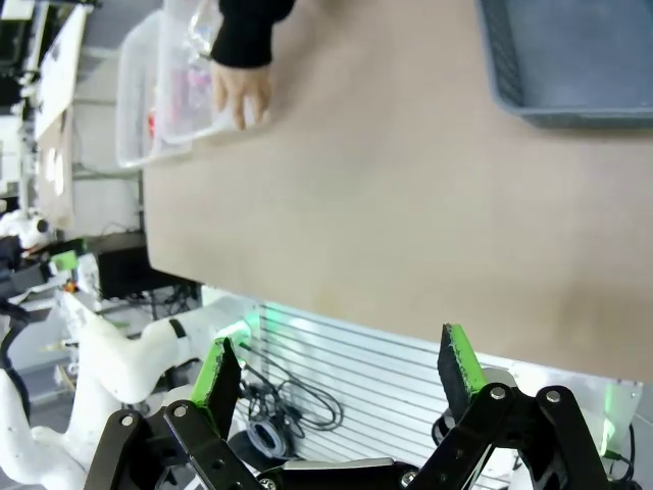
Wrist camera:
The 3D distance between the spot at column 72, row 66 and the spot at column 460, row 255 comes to 1979 mm.
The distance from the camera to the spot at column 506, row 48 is 305 mm.
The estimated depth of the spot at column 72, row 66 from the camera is 1391 mm.
